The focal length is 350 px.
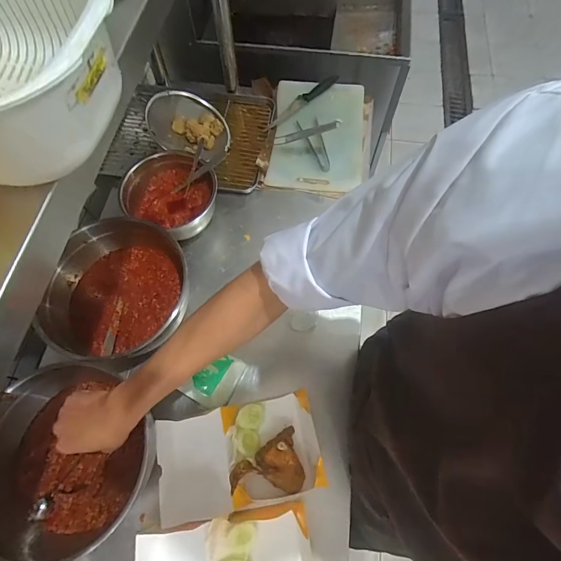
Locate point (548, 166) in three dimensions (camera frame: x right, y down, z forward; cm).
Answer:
(12.0, -5.1, 15.6)

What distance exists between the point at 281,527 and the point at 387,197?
55.5 cm

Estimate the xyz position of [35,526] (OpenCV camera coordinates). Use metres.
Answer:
(-0.364, 0.366, 0.519)

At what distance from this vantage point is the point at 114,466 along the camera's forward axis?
1.788ft

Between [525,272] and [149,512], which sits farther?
[149,512]

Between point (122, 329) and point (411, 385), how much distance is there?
514mm

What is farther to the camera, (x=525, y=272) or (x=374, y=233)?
(x=374, y=233)

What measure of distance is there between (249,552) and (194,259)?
1.758 ft

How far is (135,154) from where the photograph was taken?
0.844m

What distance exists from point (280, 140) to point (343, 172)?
166 mm

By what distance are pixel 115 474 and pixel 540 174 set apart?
25.15 inches

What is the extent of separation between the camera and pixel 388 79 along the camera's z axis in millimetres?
1028

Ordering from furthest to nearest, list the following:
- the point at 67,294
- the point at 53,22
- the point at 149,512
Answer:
the point at 67,294
the point at 149,512
the point at 53,22

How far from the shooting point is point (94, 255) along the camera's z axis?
687 mm

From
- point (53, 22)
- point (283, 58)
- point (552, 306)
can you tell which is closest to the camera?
point (552, 306)

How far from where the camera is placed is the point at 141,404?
43.9cm

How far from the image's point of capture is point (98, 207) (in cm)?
85.9

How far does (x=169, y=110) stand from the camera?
86.9 centimetres

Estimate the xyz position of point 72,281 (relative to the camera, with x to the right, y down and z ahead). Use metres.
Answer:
(-0.393, 0.001, 0.658)

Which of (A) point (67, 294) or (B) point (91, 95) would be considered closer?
(B) point (91, 95)

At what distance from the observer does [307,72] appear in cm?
107.3

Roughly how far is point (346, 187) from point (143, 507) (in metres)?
0.740

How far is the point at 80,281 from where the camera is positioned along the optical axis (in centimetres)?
67.0
